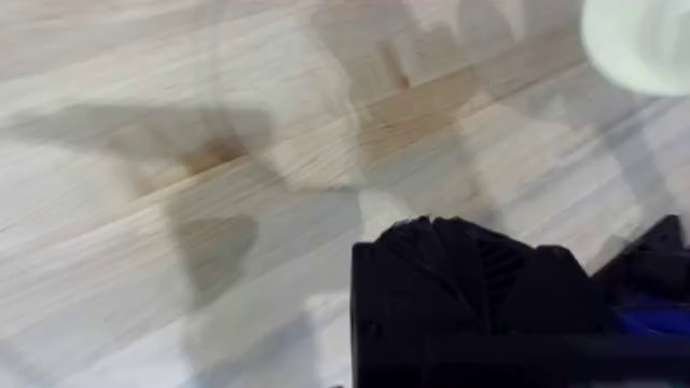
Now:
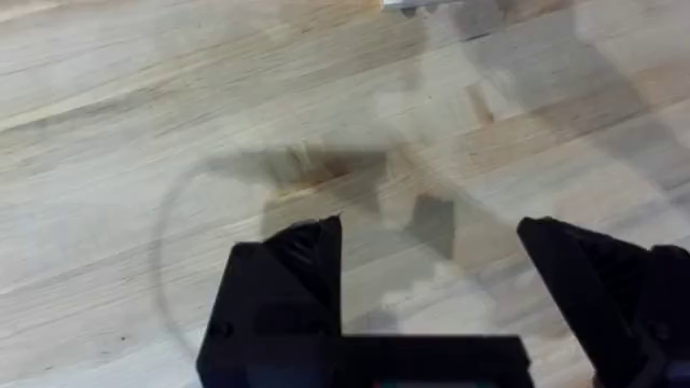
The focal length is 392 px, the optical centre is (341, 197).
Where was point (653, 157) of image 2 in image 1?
[554, 124]
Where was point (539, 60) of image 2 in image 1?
[453, 16]
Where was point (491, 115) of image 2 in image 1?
[405, 80]
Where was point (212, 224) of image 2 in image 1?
[35, 245]
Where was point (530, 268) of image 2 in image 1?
hidden
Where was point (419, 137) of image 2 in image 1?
[328, 106]
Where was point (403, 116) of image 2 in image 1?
[307, 80]
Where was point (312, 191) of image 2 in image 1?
[192, 182]
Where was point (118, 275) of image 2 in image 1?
out of view
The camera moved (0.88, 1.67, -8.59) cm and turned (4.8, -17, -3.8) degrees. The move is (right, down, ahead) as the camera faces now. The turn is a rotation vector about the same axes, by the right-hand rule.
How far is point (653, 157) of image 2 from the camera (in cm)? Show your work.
In image 1: (554, 124)
Lens distortion: small
Corrected for the turn = (554, 124) rotated by (-4.8, 17, 3.8) degrees = (741, 166)
Shift in x = 741 − 653 = 88 px
Pixels from centre = 741 − 341 = 400 px
Depth = (focal length × move right − pixels from centre × move ahead) / shift = (392 × 0.88 − 400 × (-8.59)) / 88 = (344.96 − (-3436)) / 88 = 3780.96 / 88 = 43.0 cm
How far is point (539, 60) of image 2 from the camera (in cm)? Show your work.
In image 1: (453, 16)
Lens distortion: small
Corrected for the turn = (453, 16) rotated by (-4.8, 17, 3.8) degrees = (601, 44)
Shift in x = 601 − 539 = 62 px
Pixels from centre = 601 − 341 = 260 px
Depth = (focal length × move right − pixels from centre × move ahead) / shift = (392 × 0.88 − 260 × (-8.59)) / 62 = (344.96 − (-2233.4)) / 62 = 2578.36 / 62 = 41.6 cm
